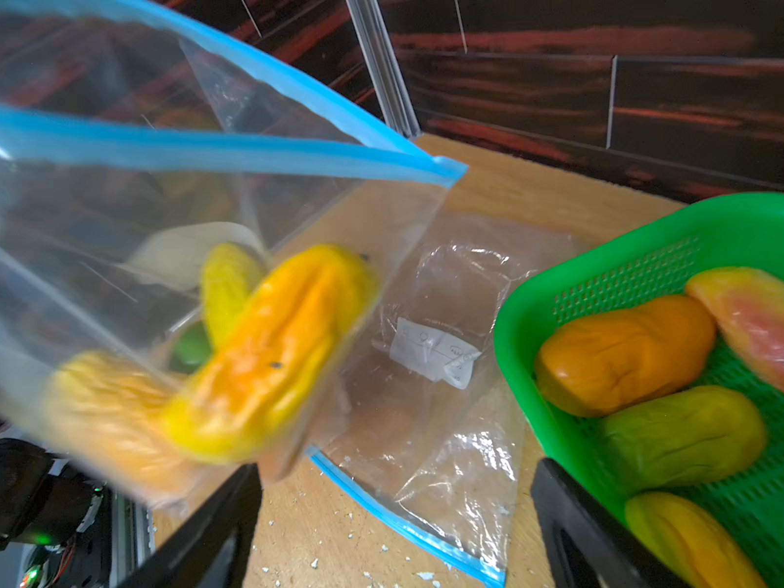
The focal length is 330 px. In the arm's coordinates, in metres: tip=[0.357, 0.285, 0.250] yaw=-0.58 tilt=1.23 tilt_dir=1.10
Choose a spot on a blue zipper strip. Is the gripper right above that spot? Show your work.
Blue zipper strip: at (423, 540)
Where the gripper would land: (485, 570)
Offset right in the picture ≈ -0.048 m
Offset up in the picture ≈ 0.021 m
Picture right, in the arm's axes = (cos(yaw), sin(yaw)) = (cos(-0.58), sin(-0.58)) = (0.836, -0.548)
Picture up, in the arm's axes = (-sin(yaw), cos(yaw)) = (0.548, 0.836)
Move = offset right × picture right + offset up × picture up = -0.048 × (0.836, -0.548) + 0.021 × (0.548, 0.836) = (-0.029, 0.044) m
Goal = tip + move = (0.357, 0.285) + (-0.029, 0.044) = (0.328, 0.329) m
Distance to move = √((-0.029)² + 0.044²) = 0.053 m
Lined up (within 0.02 m)? 0.053 ≥ 0.02, so no
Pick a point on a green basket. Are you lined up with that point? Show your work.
Green basket: at (770, 515)
Where the gripper would land: (485, 570)
Offset right in the picture ≈ 0.194 m
Offset up in the picture ≈ 0.021 m
Picture right, in the arm's axes = (cos(yaw), sin(yaw)) = (cos(-0.58), sin(-0.58)) = (0.836, -0.548)
Picture up, in the arm's axes = (-sin(yaw), cos(yaw)) = (0.548, 0.836)
Move = offset right × picture right + offset up × picture up = 0.194 × (0.836, -0.548) + 0.021 × (0.548, 0.836) = (0.174, -0.089) m
Goal = tip + move = (0.357, 0.285) + (0.174, -0.089) = (0.531, 0.196) m
Distance to move = √(0.174² + (-0.089)²) = 0.195 m
Lined up (within 0.02 m)? 0.195 ≥ 0.02, so no
